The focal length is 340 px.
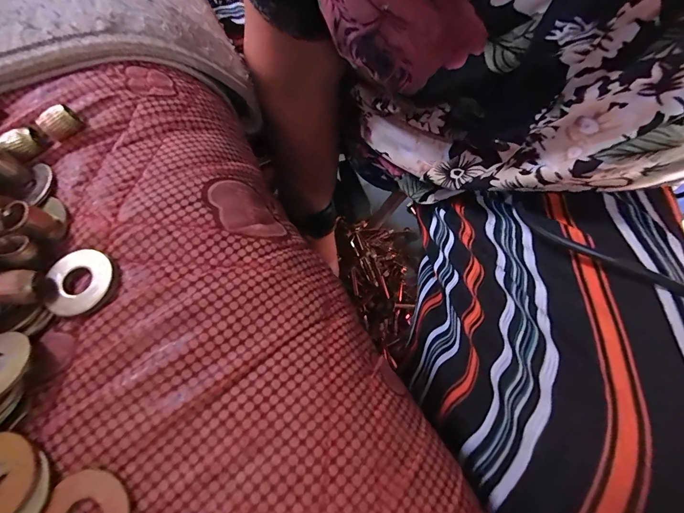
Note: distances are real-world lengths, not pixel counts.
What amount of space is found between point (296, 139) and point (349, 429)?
26.5 cm

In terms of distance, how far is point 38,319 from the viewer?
0.119m

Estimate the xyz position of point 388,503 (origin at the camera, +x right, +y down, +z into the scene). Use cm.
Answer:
(1.5, 7.9, 10.7)

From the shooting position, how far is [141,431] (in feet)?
0.339

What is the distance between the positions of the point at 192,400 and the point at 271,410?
0.025m

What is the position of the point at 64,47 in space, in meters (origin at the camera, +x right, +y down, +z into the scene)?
(-0.129, -0.097, 0.156)

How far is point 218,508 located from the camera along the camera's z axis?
99mm

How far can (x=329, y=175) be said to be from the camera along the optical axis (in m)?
0.352

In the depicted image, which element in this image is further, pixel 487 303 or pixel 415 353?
pixel 415 353

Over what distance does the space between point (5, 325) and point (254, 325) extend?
0.084 m

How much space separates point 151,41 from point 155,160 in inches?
2.99

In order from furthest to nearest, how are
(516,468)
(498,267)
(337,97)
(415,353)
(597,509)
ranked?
(337,97)
(415,353)
(498,267)
(516,468)
(597,509)

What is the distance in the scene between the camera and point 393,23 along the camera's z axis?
17.0cm

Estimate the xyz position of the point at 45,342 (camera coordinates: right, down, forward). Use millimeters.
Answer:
(-104, 30, 117)

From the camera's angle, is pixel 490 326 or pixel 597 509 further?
pixel 490 326

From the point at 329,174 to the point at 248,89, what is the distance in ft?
0.435

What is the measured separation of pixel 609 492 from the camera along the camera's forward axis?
114mm

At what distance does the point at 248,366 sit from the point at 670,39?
7.87 inches

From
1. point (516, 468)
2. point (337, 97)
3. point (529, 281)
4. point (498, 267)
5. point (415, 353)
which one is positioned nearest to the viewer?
point (516, 468)

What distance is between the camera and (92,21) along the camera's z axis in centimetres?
16.3

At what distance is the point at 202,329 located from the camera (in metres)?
0.118

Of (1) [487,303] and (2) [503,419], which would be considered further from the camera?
(1) [487,303]

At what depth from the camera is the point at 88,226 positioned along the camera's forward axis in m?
0.130
